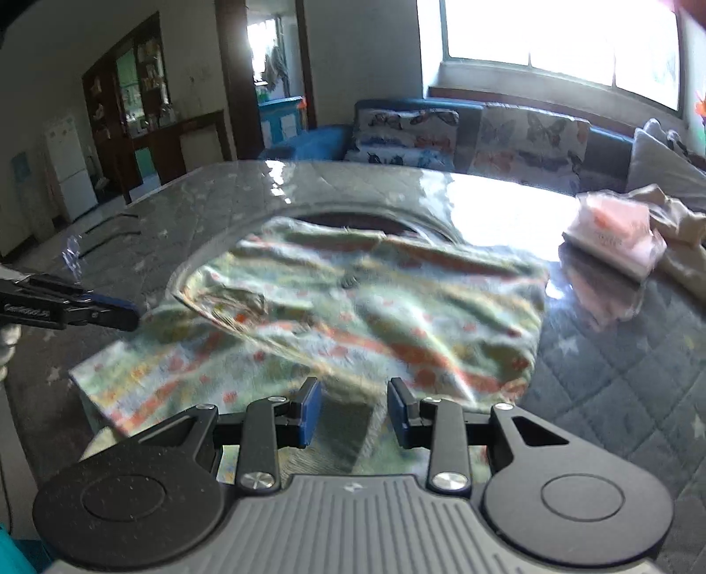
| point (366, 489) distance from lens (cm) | 5 |
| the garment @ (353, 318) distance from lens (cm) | 26 |
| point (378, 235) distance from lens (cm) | 34 |
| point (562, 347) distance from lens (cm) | 22 |
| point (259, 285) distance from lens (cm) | 30 |
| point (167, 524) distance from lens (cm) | 4 |
